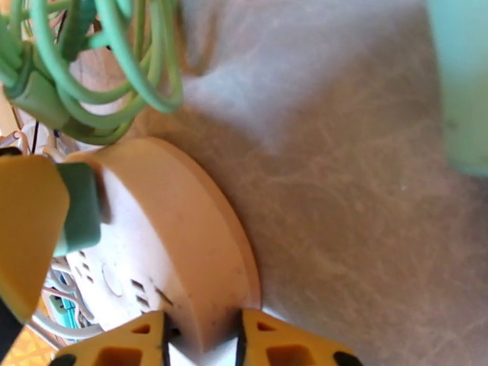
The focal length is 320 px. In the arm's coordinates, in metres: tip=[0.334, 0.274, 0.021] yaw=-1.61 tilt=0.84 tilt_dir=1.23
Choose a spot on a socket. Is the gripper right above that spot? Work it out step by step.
Socket: at (171, 230)
Spot straight below the gripper: (210, 310)
Error right in the image ~ -0.008 m
Error up in the image ~ 0.029 m
Image right, in the arm's axes = (cos(yaw), sin(yaw)) = (cos(-1.61), sin(-1.61)) = (-0.039, -0.999)
Image up, in the arm's axes = (-sin(yaw), cos(yaw)) = (0.999, -0.039)
Move = error right * image right + error up * image up = -0.008 * (-0.039, -0.999) + 0.029 * (0.999, -0.039) = (0.029, 0.007) m
New position = tip + move = (0.334, 0.274) + (0.029, 0.007) = (0.363, 0.281) m
Length of the move = sqrt(0.029**2 + 0.007**2) = 0.030 m
Lined up (within 0.02 m)? 0.030 >= 0.02, so no
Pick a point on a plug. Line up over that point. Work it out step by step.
Plug: at (78, 207)
Spot straight below the gripper: (210, 310)
Error right in the image ~ -0.033 m
Error up in the image ~ 0.031 m
Image right, in the arm's axes = (cos(yaw), sin(yaw)) = (cos(-1.61), sin(-1.61)) = (-0.039, -0.999)
Image up, in the arm's axes = (-sin(yaw), cos(yaw)) = (0.999, -0.039)
Move = error right * image right + error up * image up = -0.033 * (-0.039, -0.999) + 0.031 * (0.999, -0.039) = (0.032, 0.032) m
New position = tip + move = (0.334, 0.274) + (0.032, 0.032) = (0.366, 0.306) m
Length of the move = sqrt(0.032**2 + 0.032**2) = 0.045 m
Lined up already (within 0.02 m)? 0.045 >= 0.02, so no
